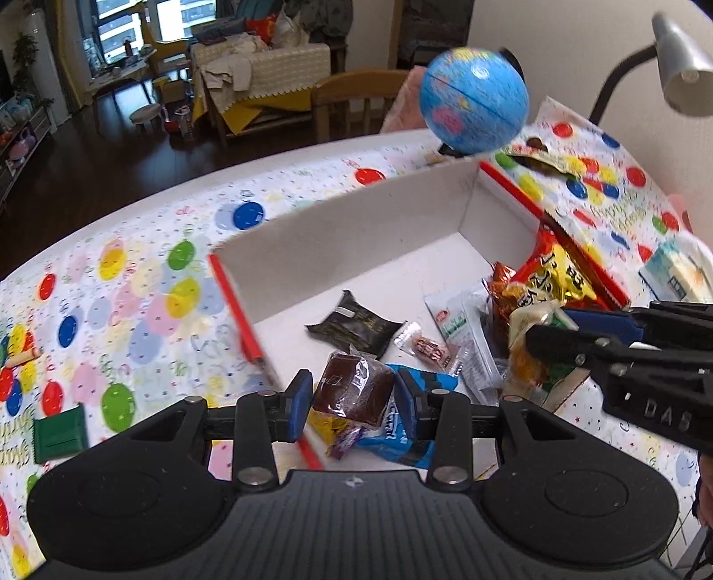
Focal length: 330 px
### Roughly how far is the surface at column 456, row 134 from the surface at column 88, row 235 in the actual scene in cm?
52 centimeters.

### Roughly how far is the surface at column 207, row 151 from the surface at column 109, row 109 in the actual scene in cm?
222 centimeters.

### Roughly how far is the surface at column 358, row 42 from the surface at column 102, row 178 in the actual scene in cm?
190 centimeters.

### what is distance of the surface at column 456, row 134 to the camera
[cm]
34 centimeters.

